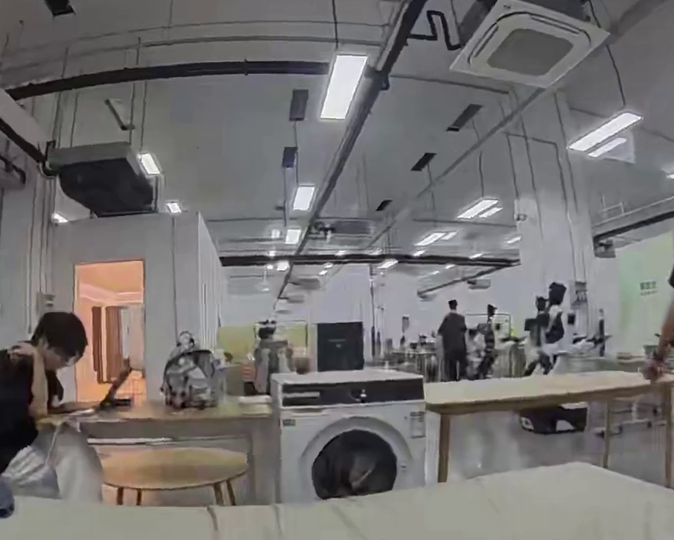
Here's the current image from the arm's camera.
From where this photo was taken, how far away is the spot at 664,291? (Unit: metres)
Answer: 4.39
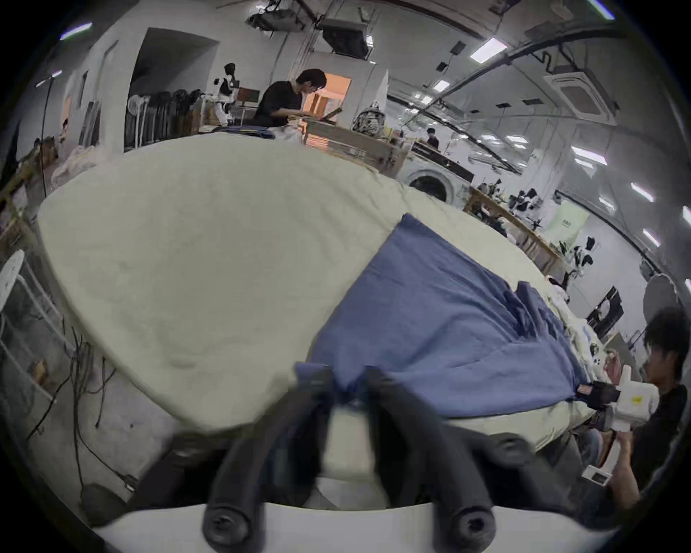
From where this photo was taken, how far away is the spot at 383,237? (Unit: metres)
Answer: 0.38
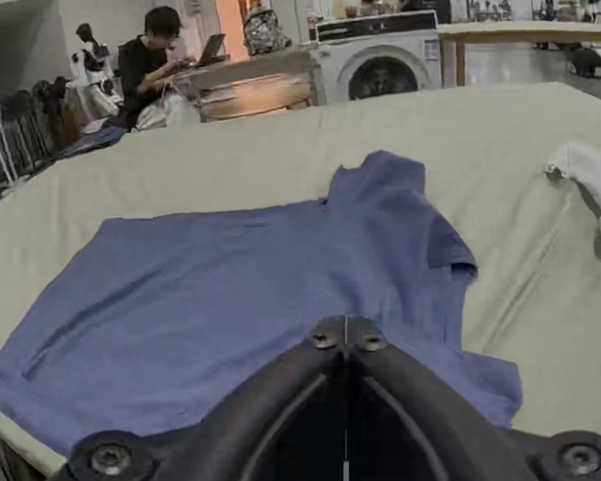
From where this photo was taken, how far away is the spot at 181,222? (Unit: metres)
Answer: 0.59
